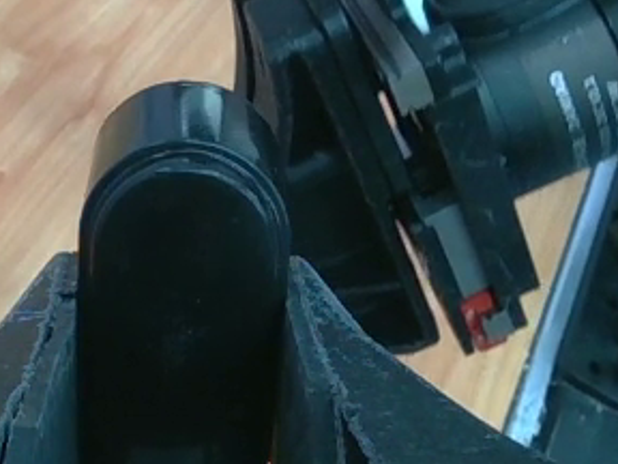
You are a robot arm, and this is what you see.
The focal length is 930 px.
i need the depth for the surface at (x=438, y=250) ~20.9 cm
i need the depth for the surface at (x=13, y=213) ~41.5 cm
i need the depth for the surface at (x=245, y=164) ~11.5 cm
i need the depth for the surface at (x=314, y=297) ~12.4 cm
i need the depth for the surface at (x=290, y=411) ~11.2 cm
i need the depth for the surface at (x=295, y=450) ~10.6 cm
